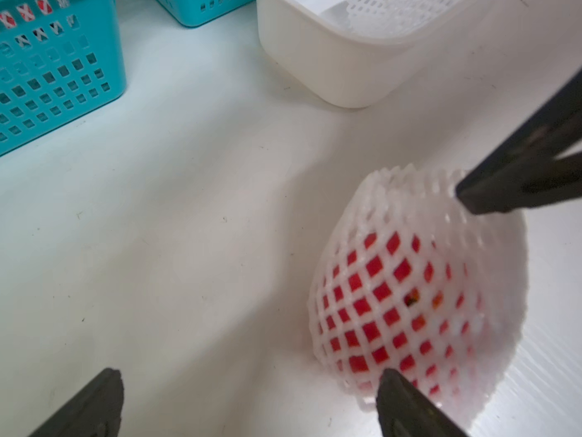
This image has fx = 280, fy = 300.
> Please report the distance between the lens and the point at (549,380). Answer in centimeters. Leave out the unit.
18.0
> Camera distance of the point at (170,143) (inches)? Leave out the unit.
8.5
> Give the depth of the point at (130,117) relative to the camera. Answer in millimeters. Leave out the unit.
223
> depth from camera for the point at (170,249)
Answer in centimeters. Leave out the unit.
17.9
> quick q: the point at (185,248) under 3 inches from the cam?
No
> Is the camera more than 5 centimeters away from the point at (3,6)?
Yes
